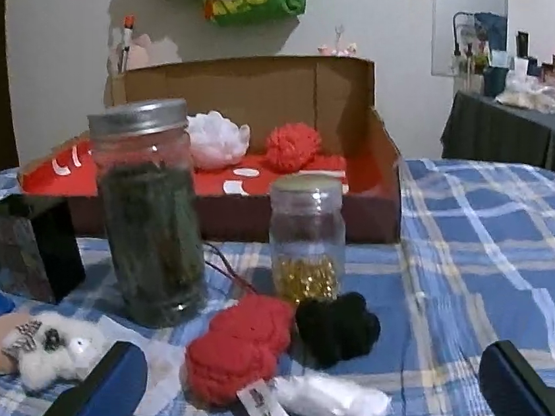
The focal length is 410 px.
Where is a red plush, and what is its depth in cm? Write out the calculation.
Pixel: (294, 144)
Endpoints: (265, 148), (320, 148)
Size in pixels = 320 - 265 = 55 px
Actual size: about 6.9 cm
Depth = focal length * actual size / size in pixels = 410 * 6.9 / 55 = 51.4 cm
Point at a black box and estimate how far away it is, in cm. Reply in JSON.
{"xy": [30, 237], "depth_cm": 21.7}
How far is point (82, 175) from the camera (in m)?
0.41
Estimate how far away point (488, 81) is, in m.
1.17
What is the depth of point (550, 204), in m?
0.40
